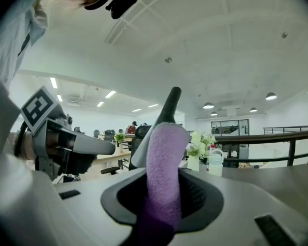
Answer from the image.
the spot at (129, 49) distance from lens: 2.2m
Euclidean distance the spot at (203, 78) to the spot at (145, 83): 2.4m
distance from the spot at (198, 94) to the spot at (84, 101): 7.2m
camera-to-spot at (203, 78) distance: 3.0m
